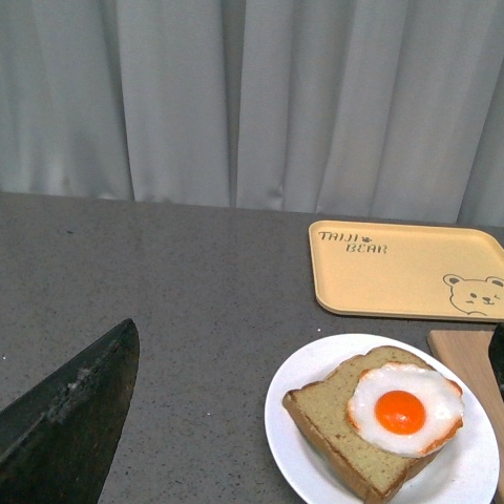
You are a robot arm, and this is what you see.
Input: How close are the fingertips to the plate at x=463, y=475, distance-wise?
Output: Something like 31.5 centimeters.
